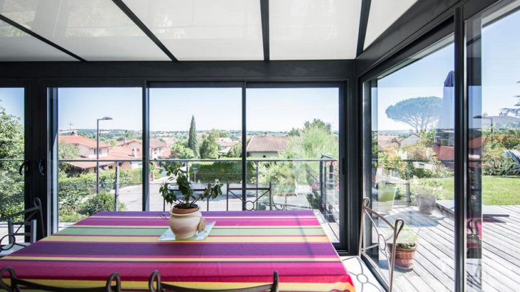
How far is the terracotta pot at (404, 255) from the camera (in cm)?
220.9
